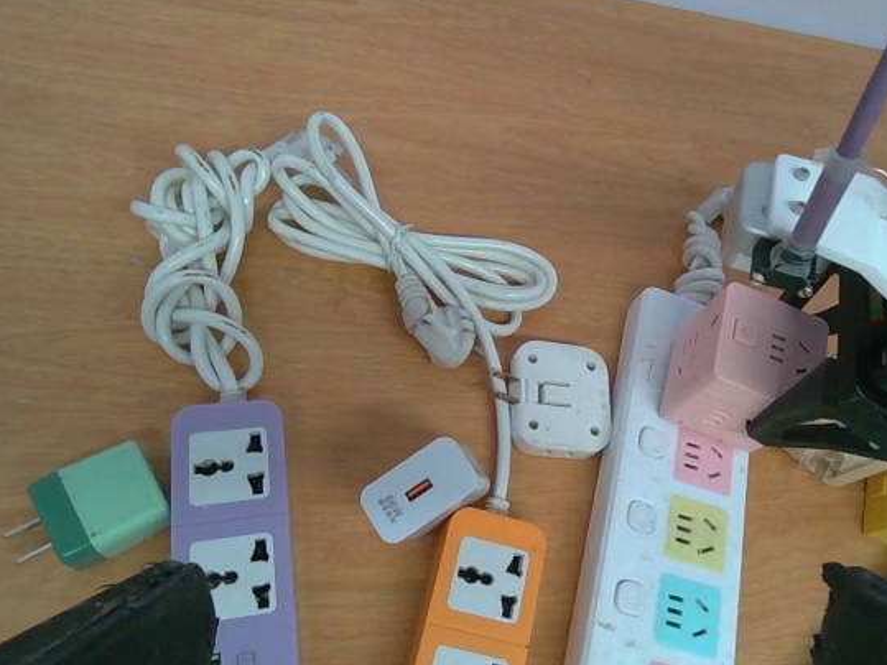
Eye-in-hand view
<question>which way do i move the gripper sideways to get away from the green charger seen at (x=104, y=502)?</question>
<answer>Right</answer>
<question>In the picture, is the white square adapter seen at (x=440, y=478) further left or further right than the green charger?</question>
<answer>Right</answer>
